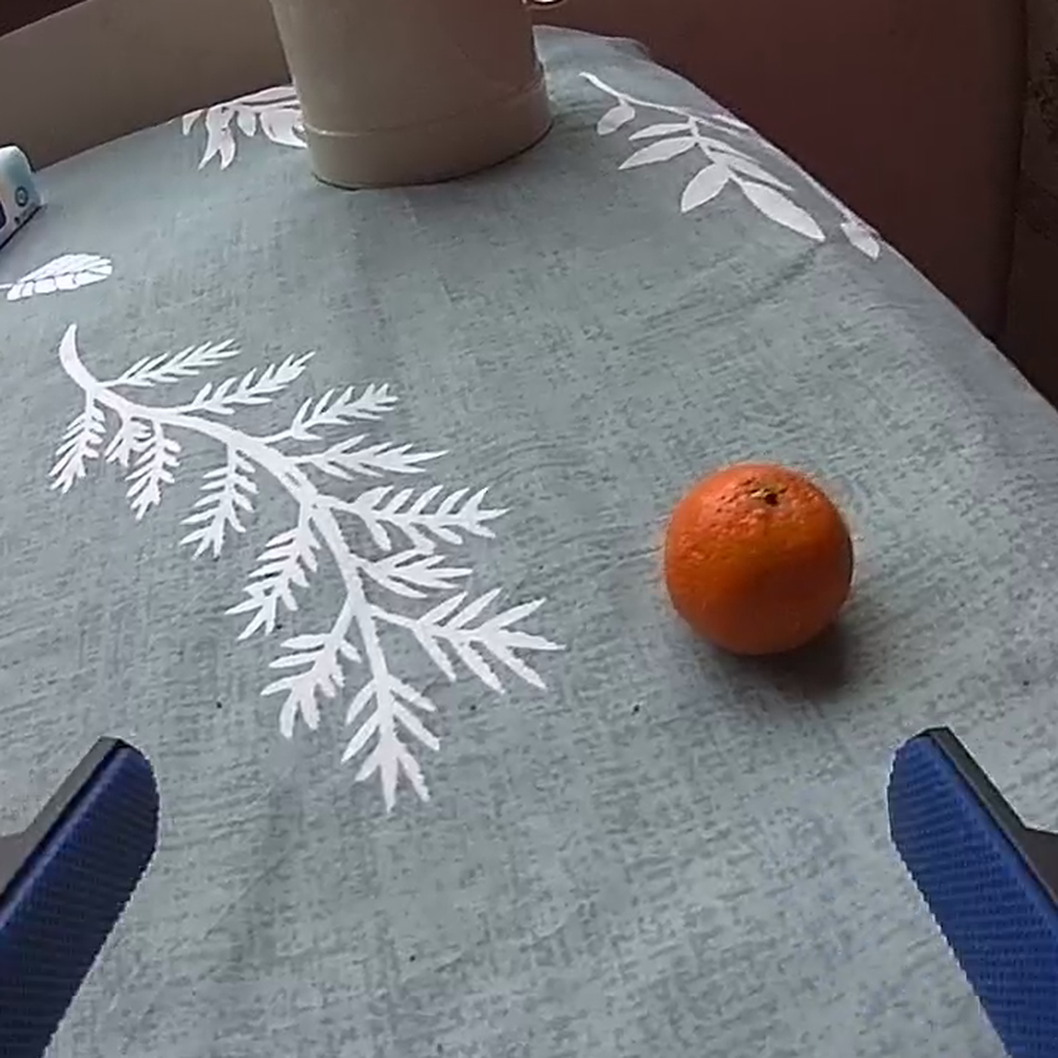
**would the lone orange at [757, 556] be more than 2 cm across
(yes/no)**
yes

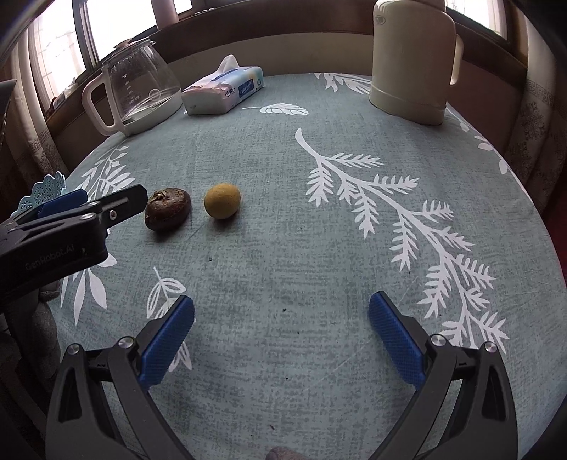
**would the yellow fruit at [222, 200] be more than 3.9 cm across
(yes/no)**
no

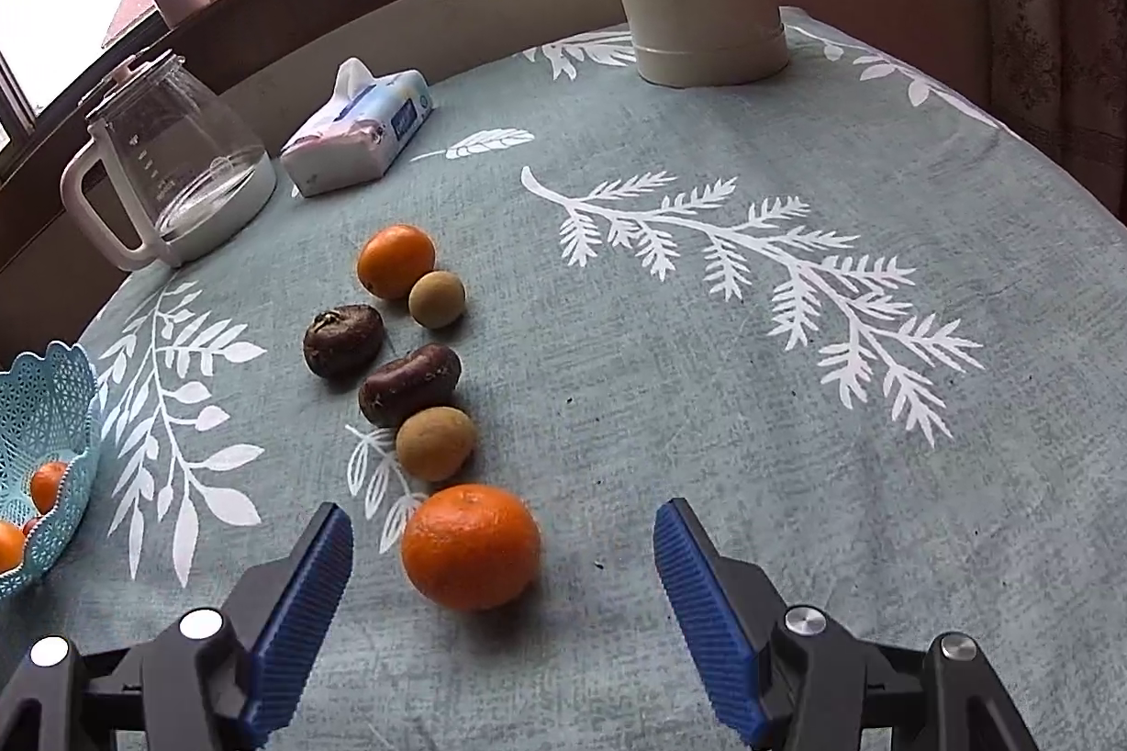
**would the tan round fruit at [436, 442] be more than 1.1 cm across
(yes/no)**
yes

